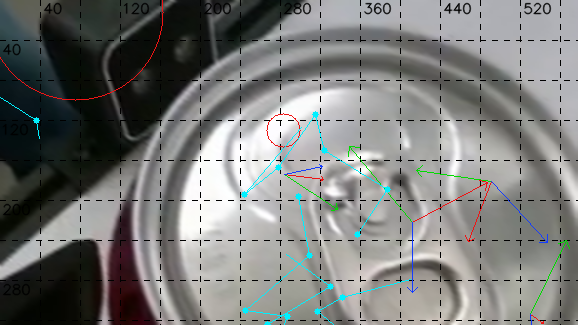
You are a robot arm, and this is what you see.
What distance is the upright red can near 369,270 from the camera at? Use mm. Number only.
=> 79
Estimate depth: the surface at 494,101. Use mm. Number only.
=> 89
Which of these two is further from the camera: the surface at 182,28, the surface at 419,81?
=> surface at 182,28
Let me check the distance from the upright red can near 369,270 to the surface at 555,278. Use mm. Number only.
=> 23
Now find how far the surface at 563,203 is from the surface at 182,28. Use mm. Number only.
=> 135
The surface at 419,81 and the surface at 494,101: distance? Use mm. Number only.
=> 11
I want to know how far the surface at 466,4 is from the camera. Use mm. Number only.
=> 262
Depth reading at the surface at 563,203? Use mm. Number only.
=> 84
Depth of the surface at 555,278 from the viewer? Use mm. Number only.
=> 80
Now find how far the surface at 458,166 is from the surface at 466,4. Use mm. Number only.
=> 193
